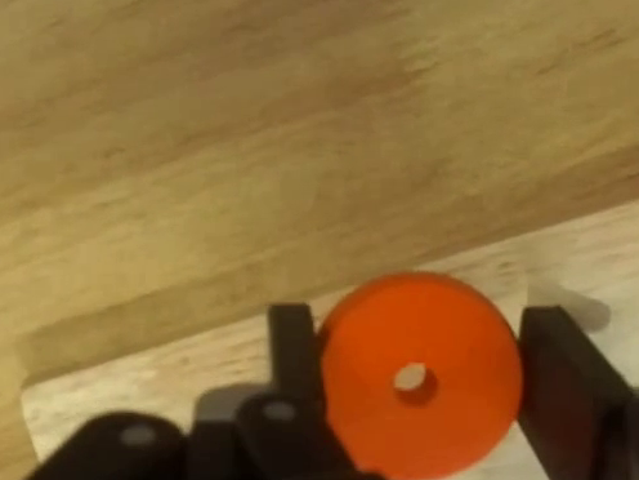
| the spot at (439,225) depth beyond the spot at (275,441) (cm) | 8.6 |
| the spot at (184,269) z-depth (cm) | 19.8 |
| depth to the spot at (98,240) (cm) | 19.6 |
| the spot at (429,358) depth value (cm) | 16.9 |
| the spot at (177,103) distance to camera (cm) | 19.5 |
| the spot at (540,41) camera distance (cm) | 20.3 |
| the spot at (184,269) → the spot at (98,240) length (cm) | 1.9 |
